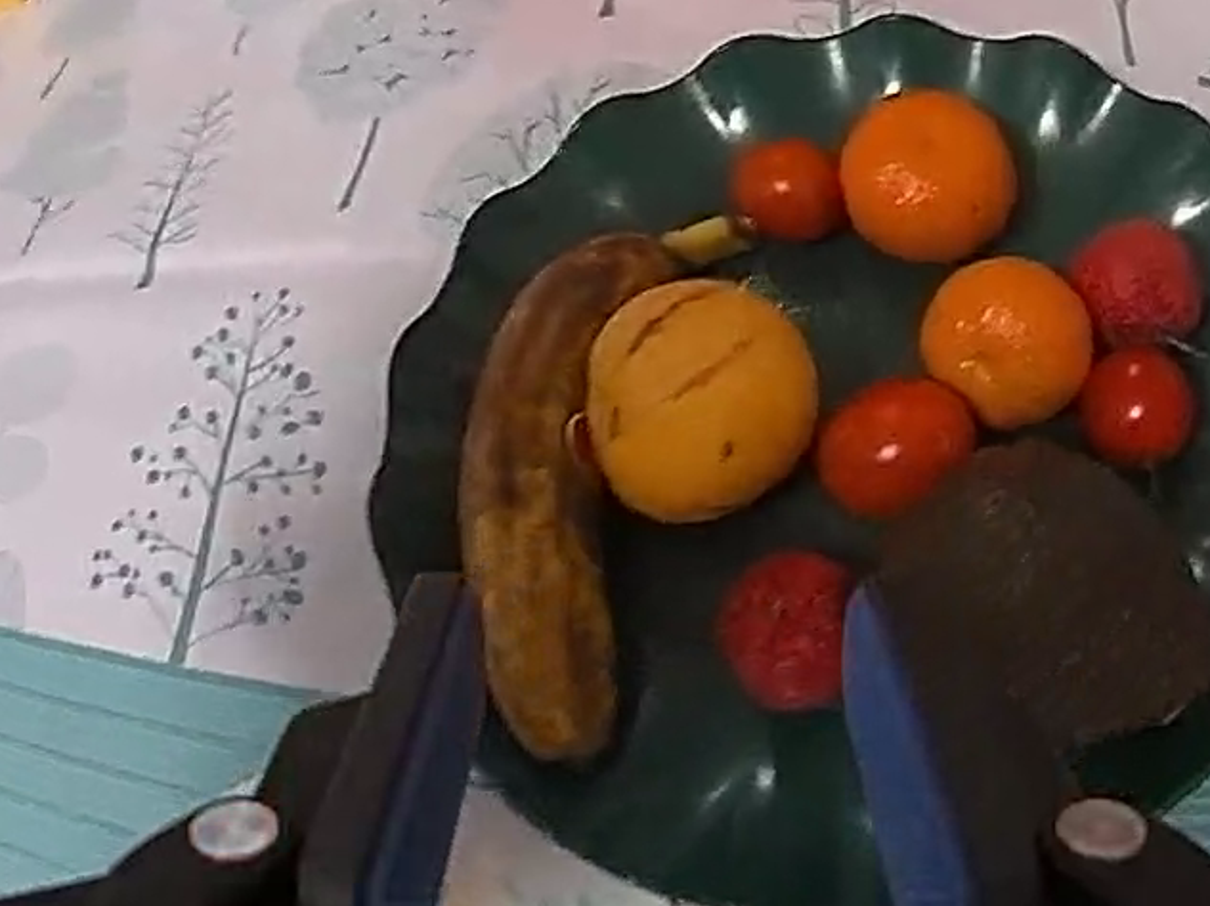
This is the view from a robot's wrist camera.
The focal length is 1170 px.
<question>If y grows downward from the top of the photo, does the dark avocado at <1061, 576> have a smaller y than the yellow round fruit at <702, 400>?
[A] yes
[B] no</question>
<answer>B</answer>
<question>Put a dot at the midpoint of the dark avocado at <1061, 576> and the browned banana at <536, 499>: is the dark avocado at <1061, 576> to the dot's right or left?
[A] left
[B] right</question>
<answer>B</answer>
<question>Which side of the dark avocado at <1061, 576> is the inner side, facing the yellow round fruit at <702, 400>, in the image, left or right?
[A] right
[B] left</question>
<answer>B</answer>
